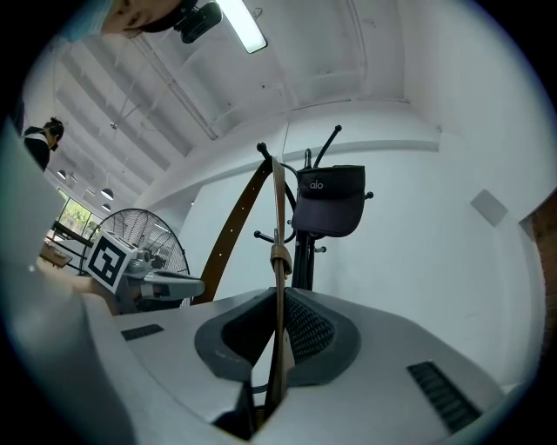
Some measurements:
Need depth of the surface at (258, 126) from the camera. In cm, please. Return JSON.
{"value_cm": 156.2}
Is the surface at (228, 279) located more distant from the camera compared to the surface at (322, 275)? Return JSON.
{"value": true}
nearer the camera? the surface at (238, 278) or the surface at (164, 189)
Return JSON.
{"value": "surface at (238, 278)"}
